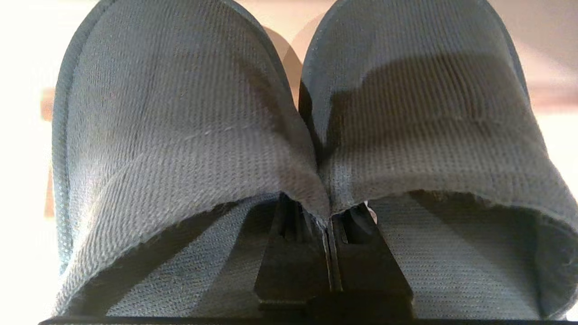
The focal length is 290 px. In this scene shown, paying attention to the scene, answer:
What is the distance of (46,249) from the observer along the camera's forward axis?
11.72 inches

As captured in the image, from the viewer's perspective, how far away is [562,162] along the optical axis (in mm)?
278

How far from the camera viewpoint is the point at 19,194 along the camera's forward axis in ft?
0.987

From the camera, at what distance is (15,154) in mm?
302

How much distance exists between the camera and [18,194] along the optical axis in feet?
0.987

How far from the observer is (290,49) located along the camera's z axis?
0.208m
